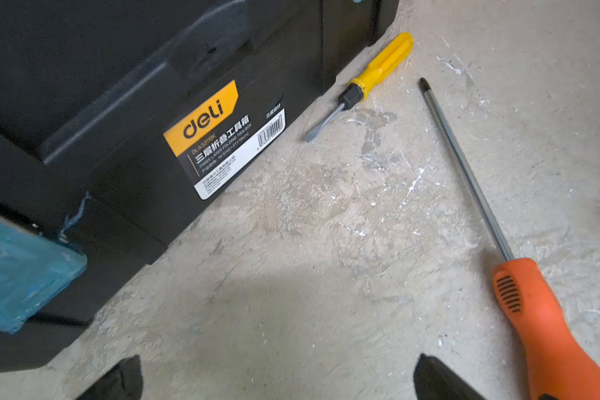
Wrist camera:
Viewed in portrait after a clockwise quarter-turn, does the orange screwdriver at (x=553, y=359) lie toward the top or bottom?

bottom

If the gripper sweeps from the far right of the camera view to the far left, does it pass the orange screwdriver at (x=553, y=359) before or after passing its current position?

before

